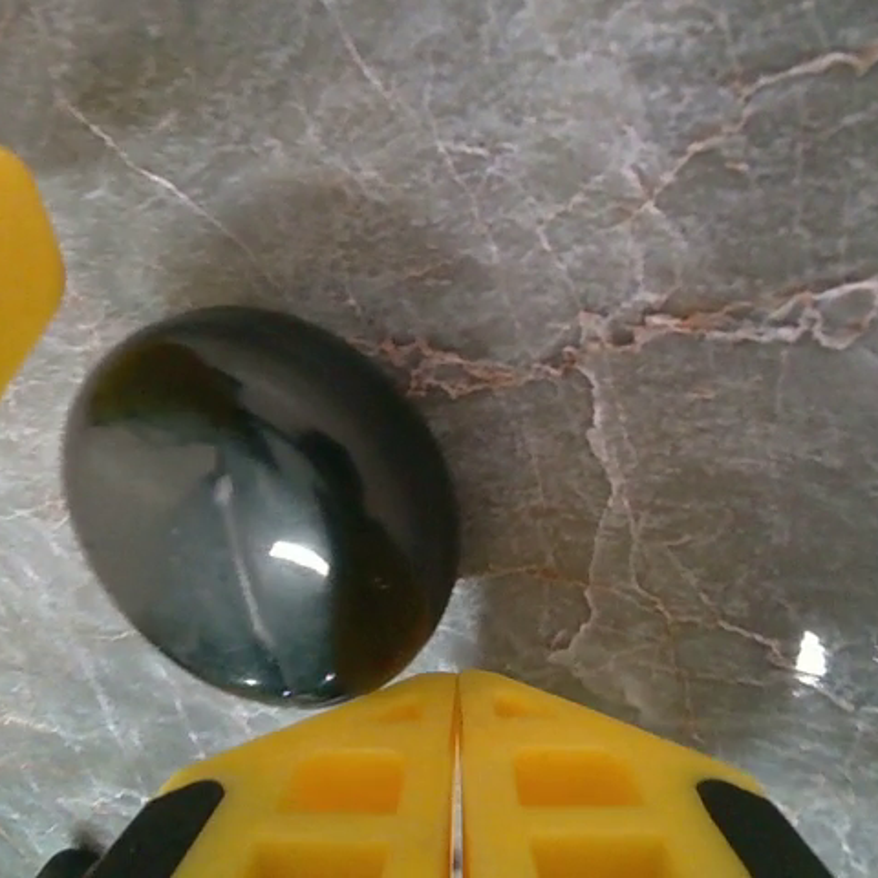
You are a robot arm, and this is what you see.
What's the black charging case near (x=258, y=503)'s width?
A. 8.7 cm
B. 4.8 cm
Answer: B
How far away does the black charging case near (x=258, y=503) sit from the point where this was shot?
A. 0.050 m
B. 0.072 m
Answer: B
